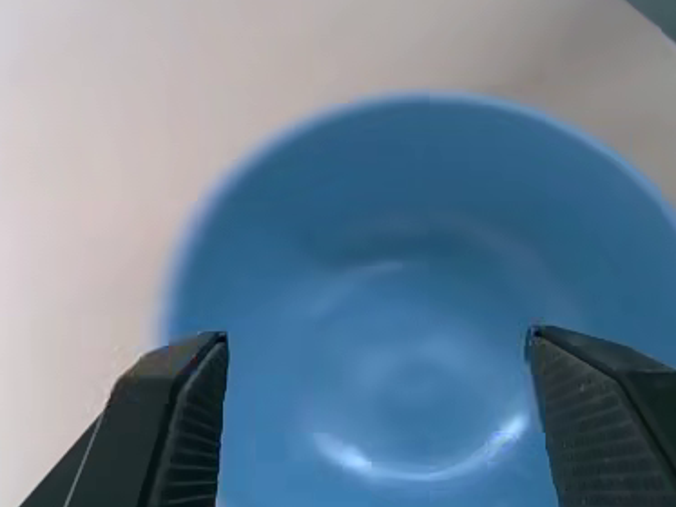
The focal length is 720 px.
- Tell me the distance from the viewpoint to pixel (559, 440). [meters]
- 0.094 m.
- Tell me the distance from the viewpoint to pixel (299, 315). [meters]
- 0.221 m.
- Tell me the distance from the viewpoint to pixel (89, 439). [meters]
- 0.070 m.
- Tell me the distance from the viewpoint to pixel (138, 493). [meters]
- 0.063 m.
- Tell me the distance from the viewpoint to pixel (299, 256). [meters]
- 0.219 m.
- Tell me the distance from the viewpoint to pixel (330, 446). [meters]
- 0.206 m.
